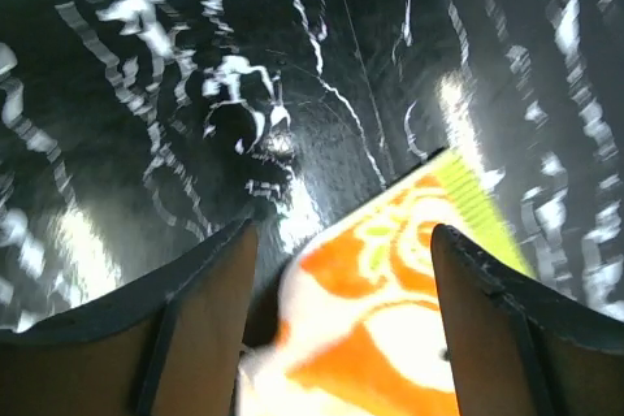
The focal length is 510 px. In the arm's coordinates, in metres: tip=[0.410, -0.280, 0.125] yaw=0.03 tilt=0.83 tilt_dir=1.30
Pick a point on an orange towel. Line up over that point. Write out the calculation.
Orange towel: pixel (350, 395)
Where the gripper would land: (278, 191)
Gap right in the image ≈ 0.031 m
Gap up in the image ≈ -0.100 m
Image right, in the arm's axes = (cos(yaw), sin(yaw)) = (cos(0.03), sin(0.03)) = (1.000, 0.030)
Image up, in the arm's axes = (-sin(yaw), cos(yaw)) = (-0.030, 1.000)
Move = gap right × image right + gap up × image up = 0.031 × (1.000, 0.030) + (-0.100) × (-0.030, 1.000) = (0.034, -0.099) m
Target = tip + move = (0.410, -0.280) + (0.034, -0.099) = (0.444, -0.379) m
Distance to move = √(0.034² + (-0.099)²) = 0.105 m
Lined up to begin with (within 0.02 m)? 0.105 ≥ 0.02, so no
